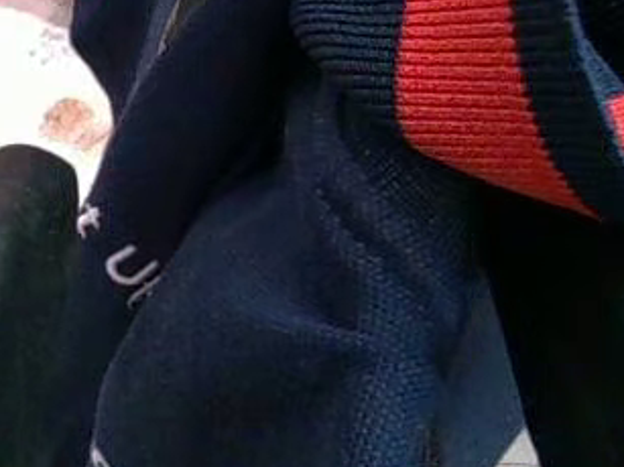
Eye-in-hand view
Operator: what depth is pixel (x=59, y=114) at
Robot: Around 994 mm.
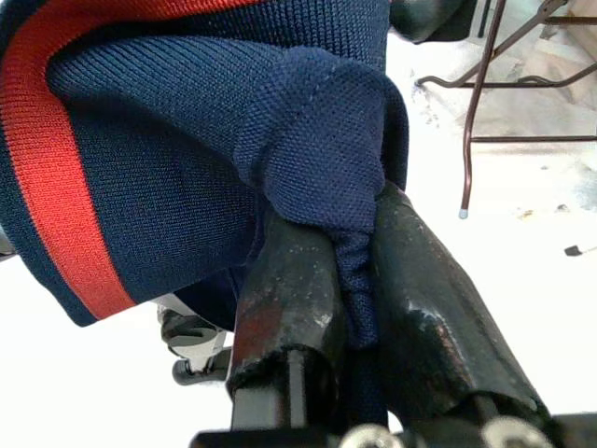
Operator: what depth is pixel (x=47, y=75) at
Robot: Around 84 mm.
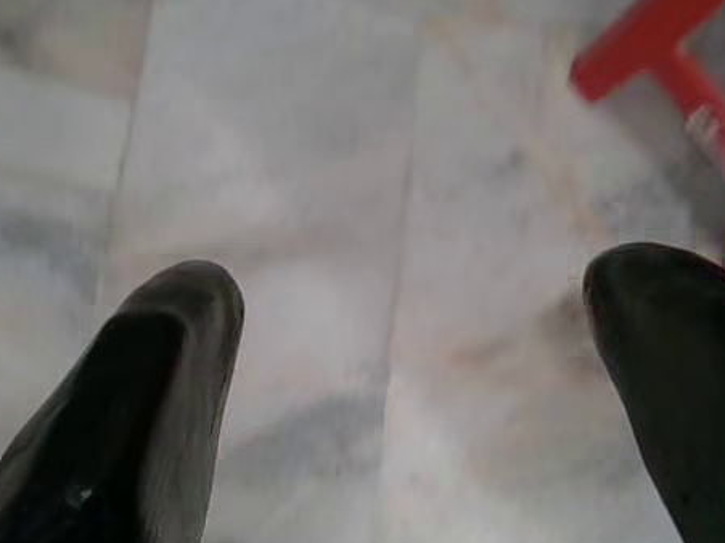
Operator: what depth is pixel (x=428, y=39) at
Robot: Around 784 mm.
